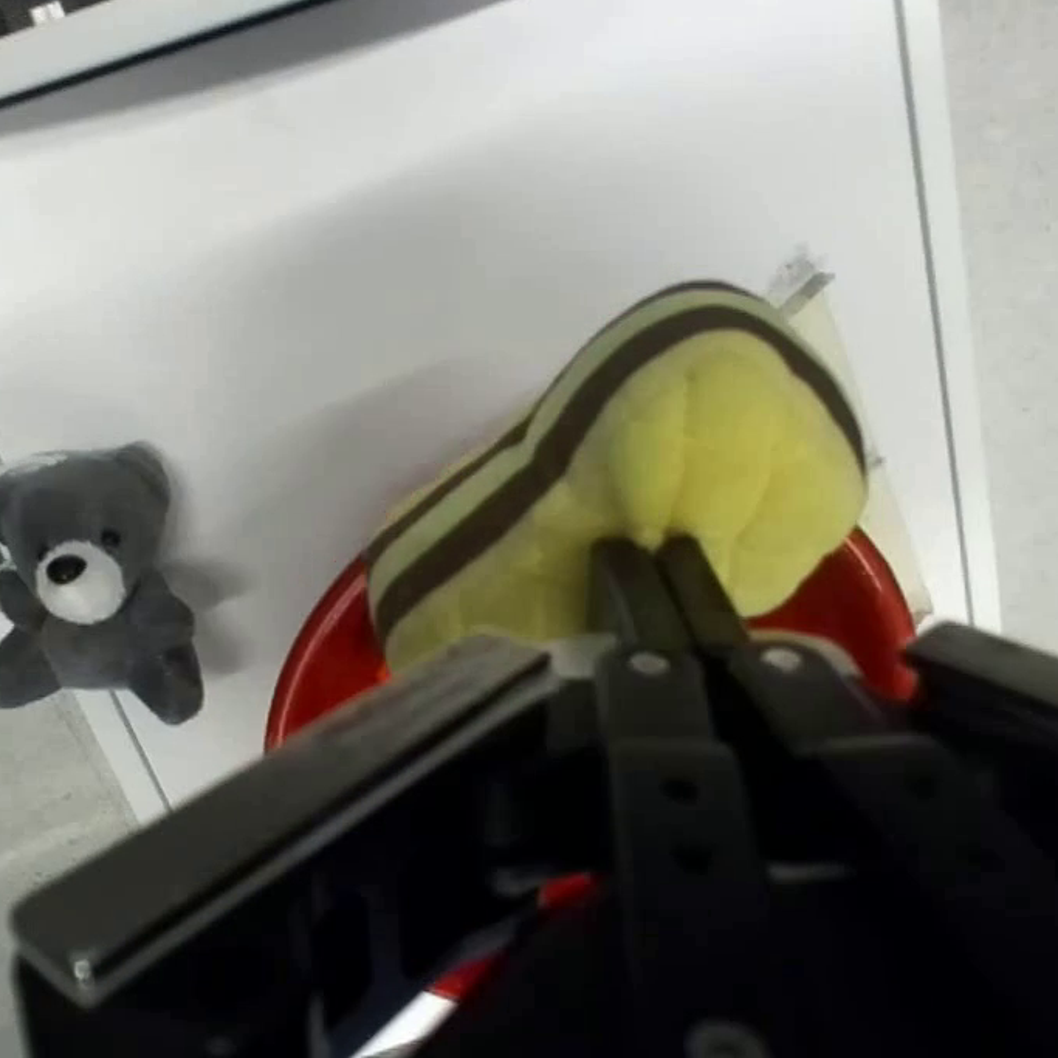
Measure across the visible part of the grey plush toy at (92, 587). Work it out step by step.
True size ≈ 5.6 cm
Edges: (92, 453), (92, 687)
Size in pixels = 687 - 453 = 234 px
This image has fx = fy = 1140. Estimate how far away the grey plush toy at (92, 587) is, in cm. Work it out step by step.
Distance from the camera = focal length × true size / size in pixels = 1140 × 5.6 / 234 = 27.3 cm
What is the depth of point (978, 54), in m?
1.105
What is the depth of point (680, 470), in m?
0.164
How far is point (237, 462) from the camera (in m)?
0.289
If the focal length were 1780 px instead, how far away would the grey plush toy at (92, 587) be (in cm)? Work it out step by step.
Distance from the camera = focal length × true size / size in pixels = 1780 × 5.6 / 234 = 42.6 cm
